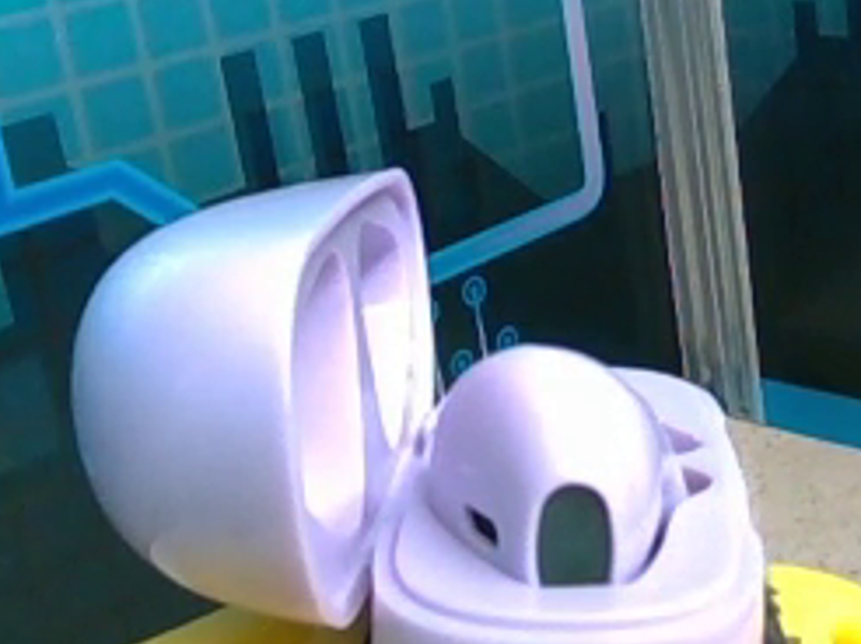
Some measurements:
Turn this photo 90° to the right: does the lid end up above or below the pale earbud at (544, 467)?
Above
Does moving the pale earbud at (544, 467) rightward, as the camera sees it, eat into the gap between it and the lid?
No
